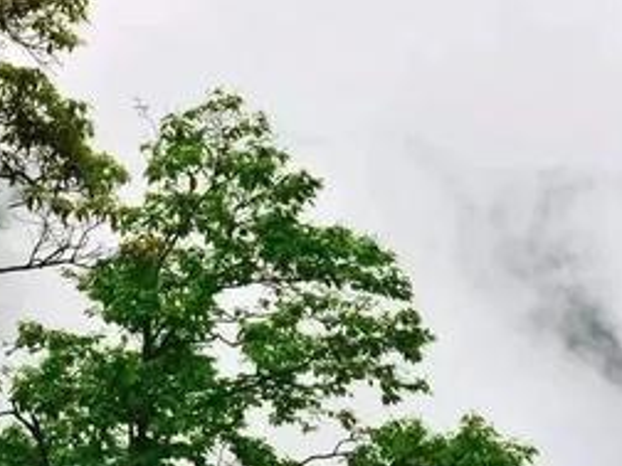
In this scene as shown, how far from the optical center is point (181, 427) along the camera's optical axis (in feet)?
47.9

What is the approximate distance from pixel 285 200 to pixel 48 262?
8.03m

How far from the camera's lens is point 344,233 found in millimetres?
16761

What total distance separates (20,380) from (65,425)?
2.91ft

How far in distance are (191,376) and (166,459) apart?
1356mm

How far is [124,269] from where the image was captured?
15.4m

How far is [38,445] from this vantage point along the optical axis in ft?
53.4

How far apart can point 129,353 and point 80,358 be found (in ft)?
2.60

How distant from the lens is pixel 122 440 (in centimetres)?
1596

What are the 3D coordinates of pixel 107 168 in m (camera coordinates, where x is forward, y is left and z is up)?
(10.55, 1.89, 0.59)

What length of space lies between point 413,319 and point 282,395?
226 cm

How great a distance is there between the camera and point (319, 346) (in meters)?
16.4

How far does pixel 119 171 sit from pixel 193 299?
445 cm

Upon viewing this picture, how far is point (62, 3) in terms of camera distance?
971 cm

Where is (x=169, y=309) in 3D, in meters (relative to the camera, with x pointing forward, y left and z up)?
(14.91, 1.88, -1.01)

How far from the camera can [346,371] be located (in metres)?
16.3

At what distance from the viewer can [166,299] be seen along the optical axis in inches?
594

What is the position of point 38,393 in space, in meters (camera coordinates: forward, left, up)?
(15.28, 3.73, -2.19)
